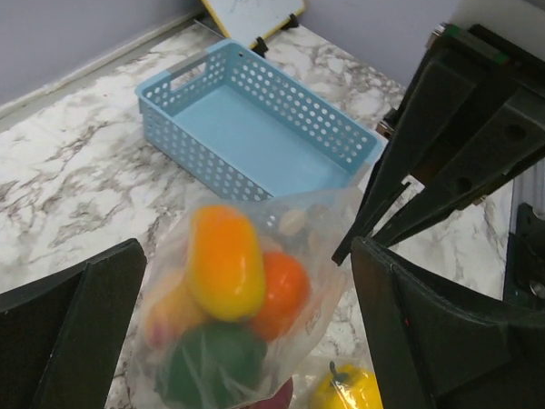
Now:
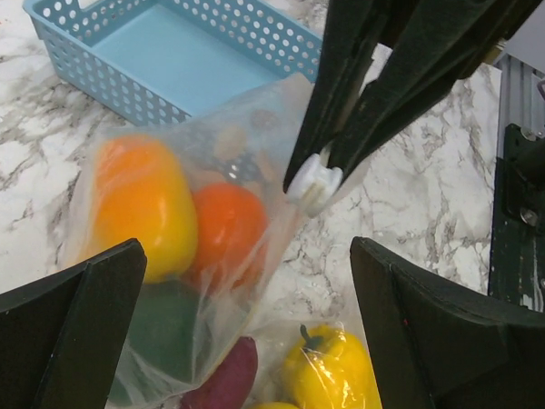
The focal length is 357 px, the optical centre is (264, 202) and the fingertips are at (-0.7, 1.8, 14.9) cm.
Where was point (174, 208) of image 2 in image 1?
[250, 267]
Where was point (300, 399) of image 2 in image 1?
out of view
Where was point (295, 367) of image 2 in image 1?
[324, 397]
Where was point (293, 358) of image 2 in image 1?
[322, 390]
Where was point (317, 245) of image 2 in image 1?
[345, 297]
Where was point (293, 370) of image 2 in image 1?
[323, 399]
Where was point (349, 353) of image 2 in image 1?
[370, 387]
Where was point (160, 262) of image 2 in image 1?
[237, 307]
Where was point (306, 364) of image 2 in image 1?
[334, 395]
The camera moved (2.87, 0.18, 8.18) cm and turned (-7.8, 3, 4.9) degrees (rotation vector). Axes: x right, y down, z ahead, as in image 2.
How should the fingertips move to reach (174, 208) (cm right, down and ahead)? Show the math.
In image 1: (250, 267)
Lens distortion: small
Without the rotation = (250, 267) rotated by (7.8, -3, -4.9) degrees = (235, 220)
Parallax in x = 235 − 174 = 61 px
Pixels from centre = 235 − 264 = -29 px
Depth = (focal length × move right − pixels from centre × move ahead) / parallax = (357 × 2.87 − (-29) × 8.18) / 61 = (1024.59 − (-237.22)) / 61 = 1261.81 / 61 = 20.7 cm
Right of the camera = (x − centre x) × depth / focal length = (174 − 264) × 20.7 / 357 = -5.2 cm
Down from the camera = (y − centre y) × depth / focal length = (208 − 202) × 20.7 / 357 = 0.3 cm
Offset = (right, down, depth) − fingertips = (-5.2, 0.3, 20.7) − (-0.7, 1.8, 14.9) = (-4.5, -1.5, 5.8) cm
Between the fingers? no
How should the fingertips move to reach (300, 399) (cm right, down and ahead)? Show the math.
In image 1: out of view, so can't triangulate
Depth ≈ 26.9 cm
Right of the camera ≈ 2.7 cm
Down from the camera ≈ 15.0 cm
Offset = (right, down, depth) − fingertips = (2.7, 15.0, 26.9) − (-0.7, 1.8, 14.9) = (3.4, 13.2, 12.0) cm
Between the fingers? no
